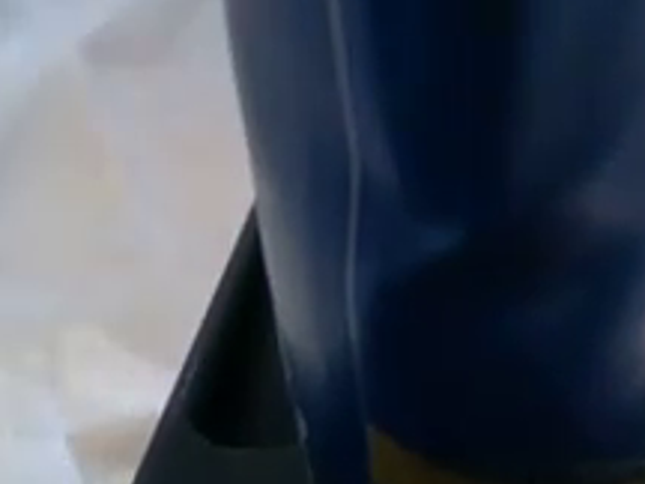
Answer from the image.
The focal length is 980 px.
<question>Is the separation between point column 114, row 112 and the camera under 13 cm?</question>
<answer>no</answer>
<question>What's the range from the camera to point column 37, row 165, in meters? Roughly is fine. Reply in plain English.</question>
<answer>Point column 37, row 165 appears at a camera distance of 0.17 m.</answer>
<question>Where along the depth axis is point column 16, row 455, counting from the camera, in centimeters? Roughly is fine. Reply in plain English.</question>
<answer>Point column 16, row 455 has a depth from the camera of 17 cm.</answer>
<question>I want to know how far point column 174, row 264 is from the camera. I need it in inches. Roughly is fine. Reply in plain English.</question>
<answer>Relative to the camera, point column 174, row 264 sits at a depth of 8 in.</answer>
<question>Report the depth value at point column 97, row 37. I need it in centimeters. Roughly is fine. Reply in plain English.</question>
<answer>Point column 97, row 37 lies at roughly 17 cm from the camera.</answer>
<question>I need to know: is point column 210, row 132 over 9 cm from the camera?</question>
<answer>yes</answer>
